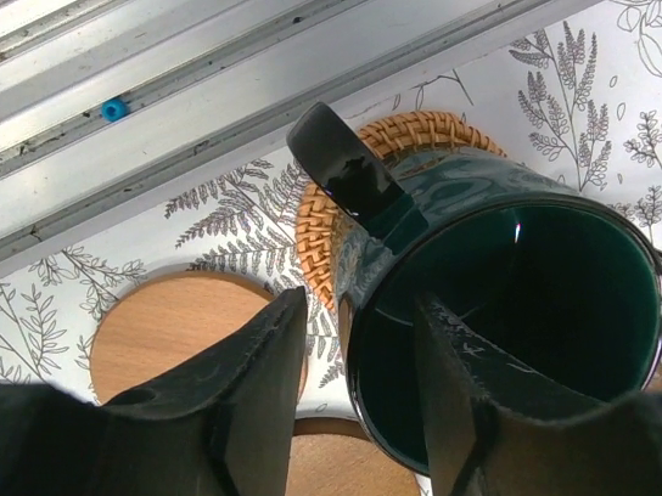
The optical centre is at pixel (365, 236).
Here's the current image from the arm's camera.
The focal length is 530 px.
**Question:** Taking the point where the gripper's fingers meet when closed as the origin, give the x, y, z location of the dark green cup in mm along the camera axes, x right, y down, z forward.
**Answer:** (57, -9, 58)

